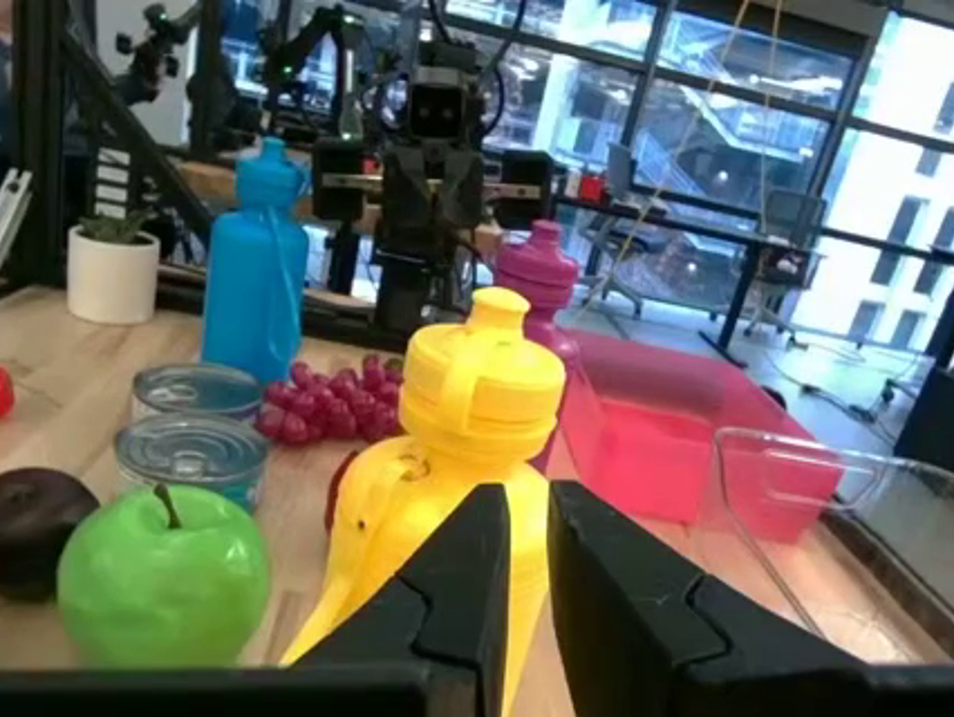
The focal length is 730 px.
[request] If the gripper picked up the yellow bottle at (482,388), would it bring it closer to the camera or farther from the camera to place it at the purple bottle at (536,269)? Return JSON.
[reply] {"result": "farther"}
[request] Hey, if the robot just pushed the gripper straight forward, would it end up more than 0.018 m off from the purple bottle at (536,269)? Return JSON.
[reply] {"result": true}
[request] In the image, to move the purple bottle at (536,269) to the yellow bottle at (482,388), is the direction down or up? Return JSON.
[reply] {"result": "down"}
